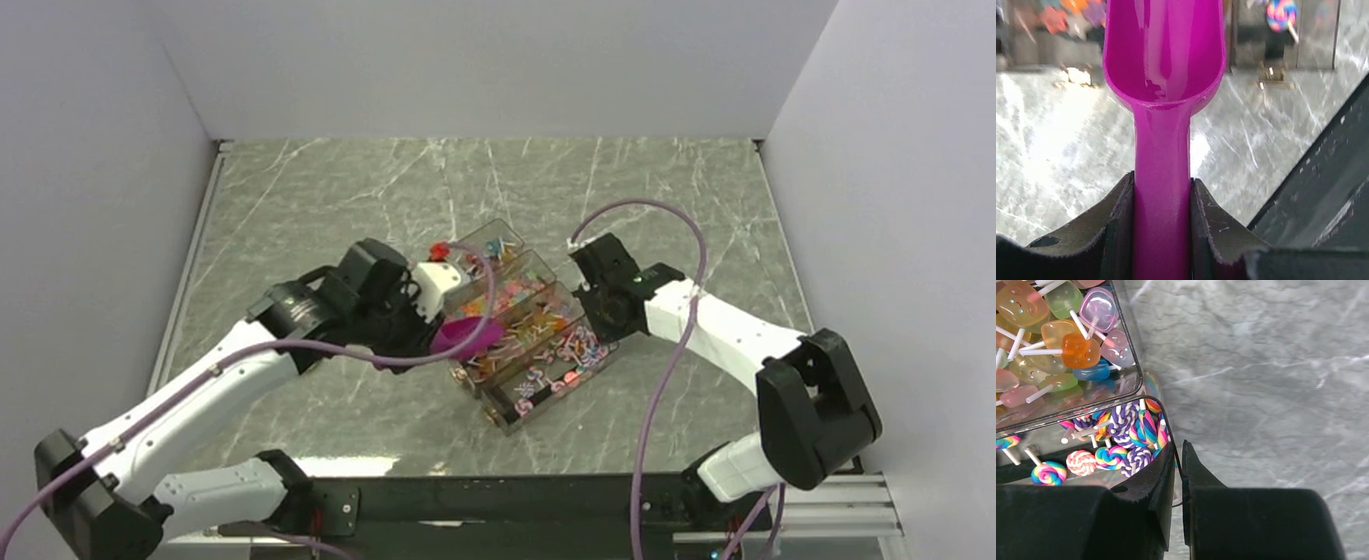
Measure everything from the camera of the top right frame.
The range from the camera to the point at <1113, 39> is 152 mm.
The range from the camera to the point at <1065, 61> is 286 mm.
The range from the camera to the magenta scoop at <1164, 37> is 171 mm.
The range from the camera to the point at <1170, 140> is 127 mm.
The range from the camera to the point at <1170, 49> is 171 mm.
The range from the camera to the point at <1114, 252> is 82 mm.
